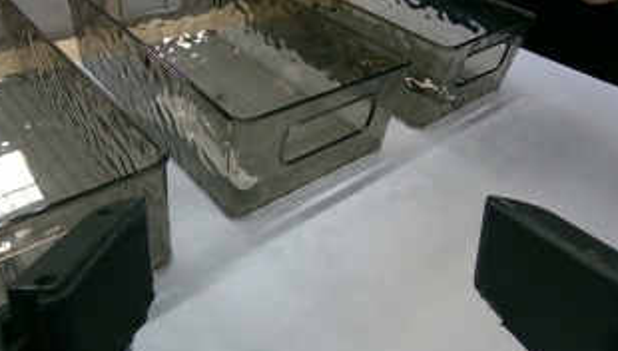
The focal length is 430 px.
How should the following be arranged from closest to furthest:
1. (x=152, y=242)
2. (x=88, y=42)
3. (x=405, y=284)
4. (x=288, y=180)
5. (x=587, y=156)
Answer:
(x=152, y=242)
(x=405, y=284)
(x=288, y=180)
(x=88, y=42)
(x=587, y=156)

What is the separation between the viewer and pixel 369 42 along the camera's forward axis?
1.095 ft

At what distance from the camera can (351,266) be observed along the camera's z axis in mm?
262

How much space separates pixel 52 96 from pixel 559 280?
0.341m

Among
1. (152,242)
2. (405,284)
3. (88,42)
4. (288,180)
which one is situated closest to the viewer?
(152,242)

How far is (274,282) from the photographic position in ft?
0.805

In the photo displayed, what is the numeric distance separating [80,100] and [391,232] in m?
0.216

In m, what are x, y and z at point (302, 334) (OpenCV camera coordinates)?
(-0.004, 0.083, 0.223)

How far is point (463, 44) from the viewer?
1.151 ft

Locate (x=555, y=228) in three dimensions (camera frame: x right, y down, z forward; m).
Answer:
(0.045, 0.010, 0.082)

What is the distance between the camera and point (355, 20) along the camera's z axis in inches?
15.43

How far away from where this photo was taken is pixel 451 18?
49.0cm

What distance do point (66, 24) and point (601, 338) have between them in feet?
1.656

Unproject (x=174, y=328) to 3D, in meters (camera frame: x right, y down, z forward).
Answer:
(-0.069, 0.078, 0.214)

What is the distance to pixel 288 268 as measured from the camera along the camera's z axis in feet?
0.834

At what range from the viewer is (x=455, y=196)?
0.327 metres

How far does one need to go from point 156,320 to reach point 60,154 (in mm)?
154

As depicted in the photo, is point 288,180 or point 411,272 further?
point 288,180

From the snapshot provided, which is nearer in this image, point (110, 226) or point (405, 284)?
point (110, 226)

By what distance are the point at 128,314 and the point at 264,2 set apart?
0.375m

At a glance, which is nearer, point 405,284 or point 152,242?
point 152,242

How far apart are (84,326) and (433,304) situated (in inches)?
8.63

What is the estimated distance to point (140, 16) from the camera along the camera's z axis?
1.399 feet
